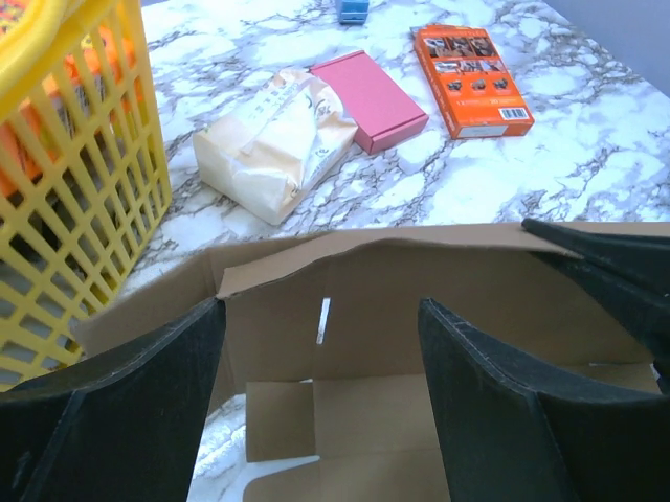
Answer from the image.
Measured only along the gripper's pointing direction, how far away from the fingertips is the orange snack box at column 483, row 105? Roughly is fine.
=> Approximately 37 cm.
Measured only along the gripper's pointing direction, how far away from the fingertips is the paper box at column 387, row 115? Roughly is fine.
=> Approximately 33 cm.
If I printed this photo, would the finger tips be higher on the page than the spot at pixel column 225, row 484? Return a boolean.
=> True.
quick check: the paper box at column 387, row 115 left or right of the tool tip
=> Right, as far as I can tell.
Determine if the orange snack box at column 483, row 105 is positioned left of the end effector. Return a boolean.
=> false
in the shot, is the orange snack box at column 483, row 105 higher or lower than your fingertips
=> In the shot, the orange snack box at column 483, row 105 appears higher than the fingertips.
